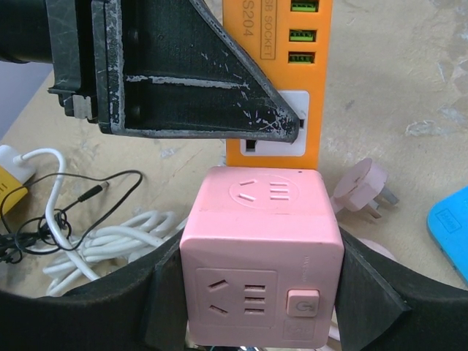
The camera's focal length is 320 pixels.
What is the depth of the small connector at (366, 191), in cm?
21.5
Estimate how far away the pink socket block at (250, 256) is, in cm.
11.4
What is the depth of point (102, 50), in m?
0.115
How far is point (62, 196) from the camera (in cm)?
38.3
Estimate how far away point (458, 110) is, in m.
0.235
